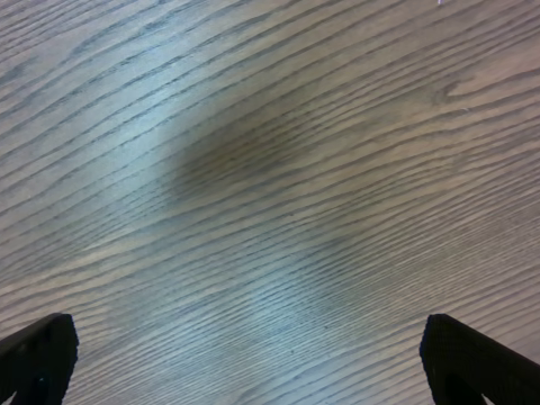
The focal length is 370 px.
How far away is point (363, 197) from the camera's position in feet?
0.864

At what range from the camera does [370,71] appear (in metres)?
0.238

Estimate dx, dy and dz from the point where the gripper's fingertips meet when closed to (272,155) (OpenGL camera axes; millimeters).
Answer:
(9, 65, -149)

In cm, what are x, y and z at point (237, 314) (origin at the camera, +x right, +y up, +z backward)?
(-2.5, -8.4, -27.4)

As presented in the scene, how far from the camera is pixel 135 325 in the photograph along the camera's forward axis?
0.263 m

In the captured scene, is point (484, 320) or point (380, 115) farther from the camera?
point (484, 320)

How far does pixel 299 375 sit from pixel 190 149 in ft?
0.665

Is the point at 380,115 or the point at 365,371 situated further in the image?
the point at 365,371

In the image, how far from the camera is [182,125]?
22.8cm

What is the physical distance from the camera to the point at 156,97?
0.724 feet

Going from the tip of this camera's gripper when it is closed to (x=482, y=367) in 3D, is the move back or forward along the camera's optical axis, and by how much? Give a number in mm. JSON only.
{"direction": "back", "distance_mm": 20}

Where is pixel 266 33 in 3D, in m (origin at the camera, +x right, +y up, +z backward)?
(-0.003, 0.103, -0.221)

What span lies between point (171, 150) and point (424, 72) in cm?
17.2

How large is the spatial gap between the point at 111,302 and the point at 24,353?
200mm

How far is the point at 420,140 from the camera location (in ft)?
0.845

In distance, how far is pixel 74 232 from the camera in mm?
236

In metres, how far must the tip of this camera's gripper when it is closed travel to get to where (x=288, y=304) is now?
0.190

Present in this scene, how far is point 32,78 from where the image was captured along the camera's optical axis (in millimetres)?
206

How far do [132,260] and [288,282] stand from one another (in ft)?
0.374

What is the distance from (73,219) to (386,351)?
0.861 feet

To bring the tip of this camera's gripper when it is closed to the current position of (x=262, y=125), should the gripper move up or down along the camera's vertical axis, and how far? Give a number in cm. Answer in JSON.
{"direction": "up", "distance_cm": 8.4}

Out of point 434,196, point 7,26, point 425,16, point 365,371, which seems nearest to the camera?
point 7,26

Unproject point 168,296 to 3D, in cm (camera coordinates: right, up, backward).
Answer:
(-7.4, -6.8, -26.1)

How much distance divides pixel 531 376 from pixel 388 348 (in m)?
0.263

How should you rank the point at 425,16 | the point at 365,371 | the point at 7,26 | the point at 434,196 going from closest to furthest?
the point at 7,26 < the point at 425,16 < the point at 434,196 < the point at 365,371

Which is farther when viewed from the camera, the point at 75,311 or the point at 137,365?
the point at 137,365

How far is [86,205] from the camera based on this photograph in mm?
232
